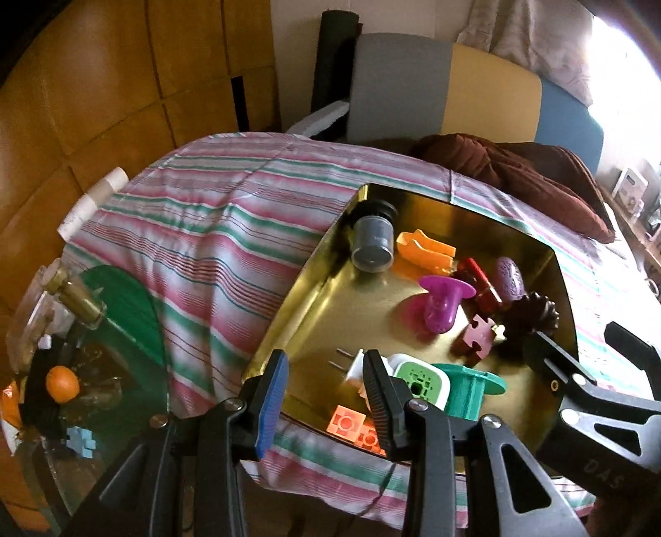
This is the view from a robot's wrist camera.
**Determine whether point 518,283 is located at a distance greater than 430 millimeters from the camera.**
Nope.

**Tell me how far into the scene point 330,415 sits, measured from the camera. Give it in mm.**
188 millimeters.

**Camera distance of point 442,127 in mm?**
741 millimeters.

**Can you tell how far point 365,84 is from the camera in mm?**
746 millimeters.

